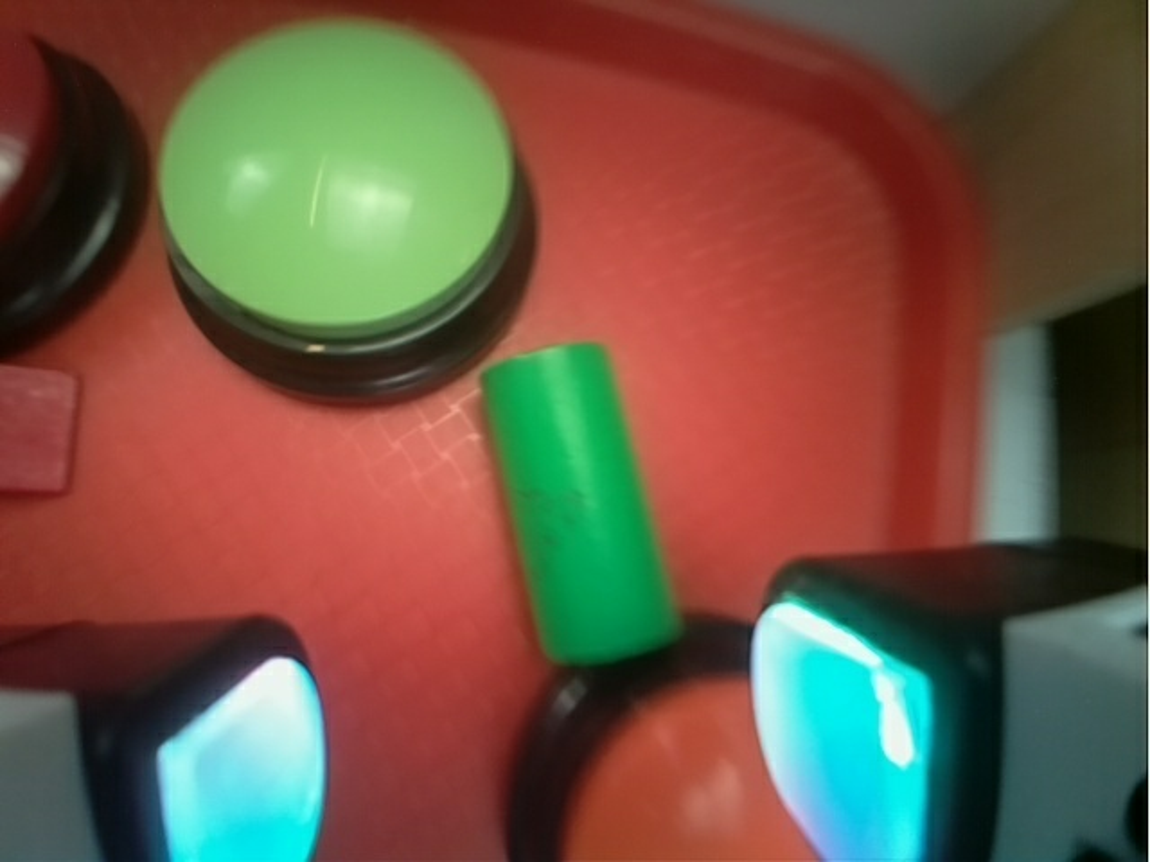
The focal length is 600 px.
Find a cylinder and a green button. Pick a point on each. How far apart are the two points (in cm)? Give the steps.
Cylinder: at (579, 503), depth: about 11.5 cm
Green button: at (336, 182), depth: about 11.3 cm
Gap across the image: about 7.8 cm
Depth gap = 11.5 - 11.3 = 0.2 cm
Straight-line distance = sqrt(gap across the image^2 + depth gap^2) = sqrt(7.8^2 + 0.2^2) = 7.8 cm
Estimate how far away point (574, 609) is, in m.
0.114
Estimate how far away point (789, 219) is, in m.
0.169
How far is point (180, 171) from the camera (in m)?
0.110
